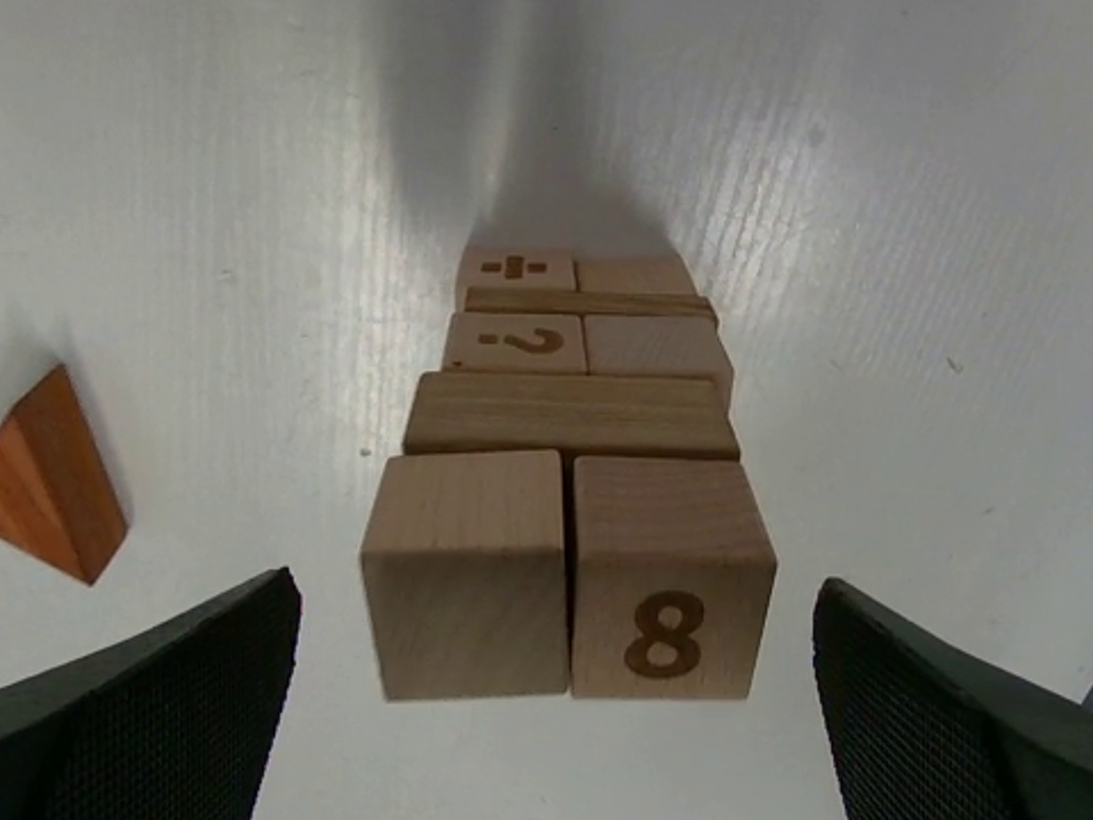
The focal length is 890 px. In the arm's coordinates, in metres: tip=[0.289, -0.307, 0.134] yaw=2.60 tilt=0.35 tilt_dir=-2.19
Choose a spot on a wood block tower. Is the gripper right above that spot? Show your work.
Wood block tower: pixel (568, 534)
Spot straight below the gripper: (551, 587)
Error right in the image ≈ 0.003 m
Error up in the image ≈ 0.011 m
Image right, in the arm's axes = (cos(yaw), sin(yaw)) = (cos(2.60), sin(2.60)) = (-0.857, 0.516)
Image up, in the arm's axes = (-sin(yaw), cos(yaw)) = (-0.516, -0.857)
Move = error right × image right + error up × image up = 0.003 × (-0.857, 0.516) + 0.011 × (-0.516, -0.857) = (-0.008, -0.008) m
Target = tip + move = (0.289, -0.307) + (-0.008, -0.008) = (0.281, -0.315) m
Length of the move = √((-0.008)² + (-0.008)²) = 0.011 m
Lined up (within 0.02 m)? 0.011 < 0.02, so yes
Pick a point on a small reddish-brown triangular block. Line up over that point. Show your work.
Small reddish-brown triangular block: pixel (39, 493)
Spot straight below the gripper: (551, 587)
Error right in the image ≈ -0.140 m
Error up in the image ≈ -0.034 m (measured in the arm's xy plane; from this camera angle, the point appears above the landing spot)
Image right, in the arm's axes = (cos(yaw), sin(yaw)) = (cos(2.60), sin(2.60)) = (-0.857, 0.516)
Image up, in the arm's axes = (-sin(yaw), cos(yaw)) = (-0.516, -0.857)
Move = error right × image right + error up × image up = -0.140 × (-0.857, 0.516) + (-0.034) × (-0.516, -0.857) = (0.138, -0.043) m
Target = tip + move = (0.289, -0.307) + (0.138, -0.043) = (0.427, -0.350) m
Length of the move = √(0.138² + (-0.043)²) = 0.145 m
Already lined up (within 0.02 m)? 0.145 ≥ 0.02, so no
